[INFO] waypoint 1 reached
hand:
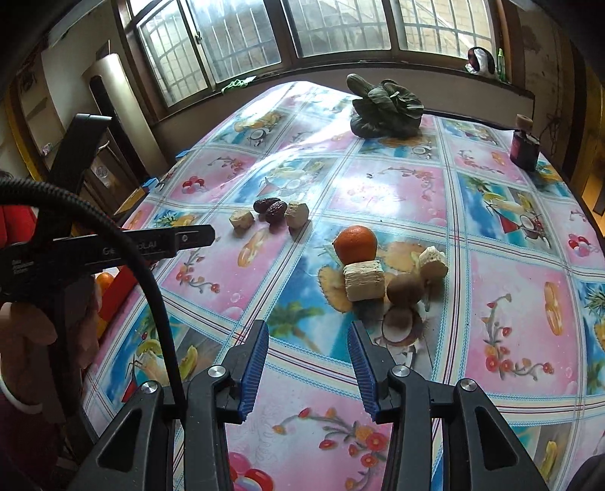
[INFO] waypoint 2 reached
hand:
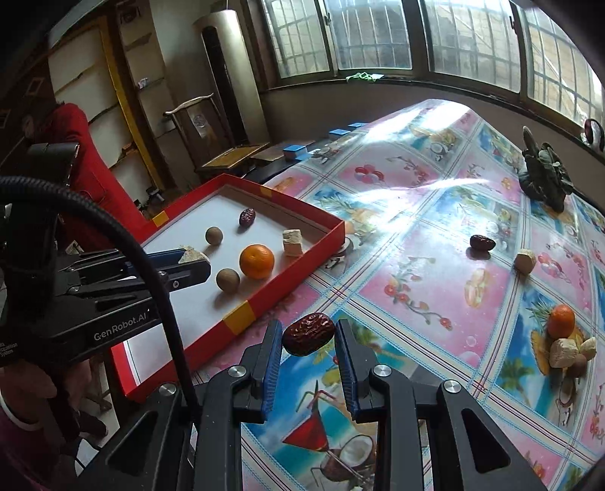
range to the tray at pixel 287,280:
20 centimeters.
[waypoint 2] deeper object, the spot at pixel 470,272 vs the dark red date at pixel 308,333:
The spot at pixel 470,272.
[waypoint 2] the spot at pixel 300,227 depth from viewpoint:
27 centimeters.
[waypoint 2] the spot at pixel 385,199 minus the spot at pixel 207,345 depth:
13 centimeters.
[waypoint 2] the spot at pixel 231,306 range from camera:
21 centimeters.
